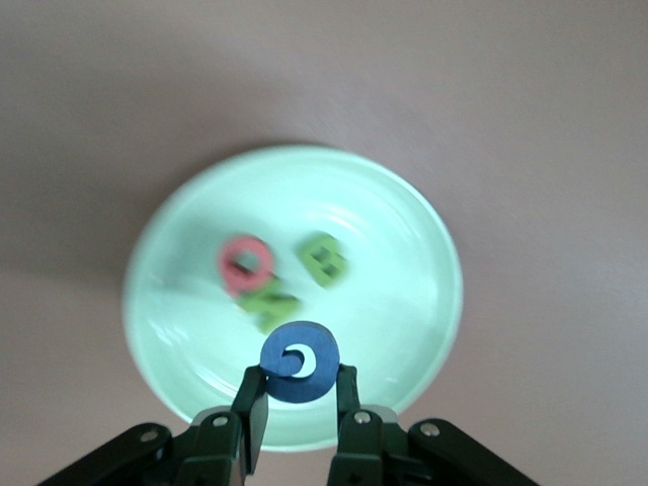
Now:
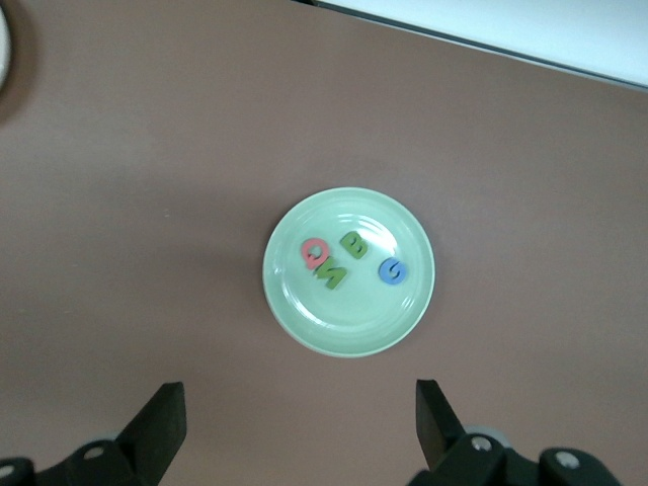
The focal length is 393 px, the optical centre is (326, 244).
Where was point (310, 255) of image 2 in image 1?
[235, 267]
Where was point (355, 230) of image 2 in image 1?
[331, 233]
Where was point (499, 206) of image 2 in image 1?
[569, 228]
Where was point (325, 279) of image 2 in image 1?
[256, 314]
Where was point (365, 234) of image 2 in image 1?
[347, 244]
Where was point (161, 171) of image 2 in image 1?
out of view
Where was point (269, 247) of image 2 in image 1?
[148, 247]
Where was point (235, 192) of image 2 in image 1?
[77, 104]
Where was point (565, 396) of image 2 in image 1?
out of view
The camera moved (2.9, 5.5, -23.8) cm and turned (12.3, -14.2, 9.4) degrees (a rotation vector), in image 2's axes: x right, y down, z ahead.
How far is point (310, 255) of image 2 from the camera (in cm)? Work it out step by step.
In image 1: (235, 267)
Lens distortion: small
With the camera's turn undone = (235, 267) rotated by (-12.3, 14.2, -9.4) degrees = (344, 359)
Disparity in y = 359 − 255 = 104 px
Pixels from centre = 359 − 244 = 115 px
Depth = (focal length × move down − pixels from centre × move ahead) ÷ disparity = (393 × 5.5 − 115 × (-23.8)) ÷ 104 = (2161.5 − (-2737)) ÷ 104 = 4898.5 ÷ 104 = 47.1 cm
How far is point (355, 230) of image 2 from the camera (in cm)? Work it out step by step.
In image 1: (331, 233)
Lens distortion: small
With the camera's turn undone = (331, 233) rotated by (-12.3, 14.2, -9.4) degrees = (437, 310)
Disparity in x = 437 − 355 = 82 px
Pixels from centre = 437 − 326 = 111 px
Depth = (focal length × move right − pixels from centre × move ahead) ÷ disparity = (393 × 2.9 − 111 × (-23.8)) ÷ 82 = (1139.7 − (-2641.8)) ÷ 82 = 3781.5 ÷ 82 = 46.1 cm
